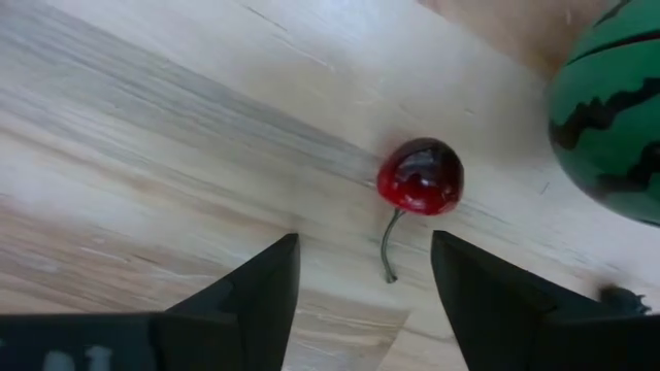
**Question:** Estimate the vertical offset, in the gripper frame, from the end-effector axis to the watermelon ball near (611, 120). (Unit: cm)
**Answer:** Target offset 4.5 cm up.

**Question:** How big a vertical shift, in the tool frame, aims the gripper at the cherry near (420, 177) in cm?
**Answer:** Approximately 2.7 cm up.

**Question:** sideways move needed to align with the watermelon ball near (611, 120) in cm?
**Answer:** For the watermelon ball near (611, 120): 4.9 cm right.

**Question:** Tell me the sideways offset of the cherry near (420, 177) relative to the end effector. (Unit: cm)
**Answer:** 1.4 cm right, more or less.

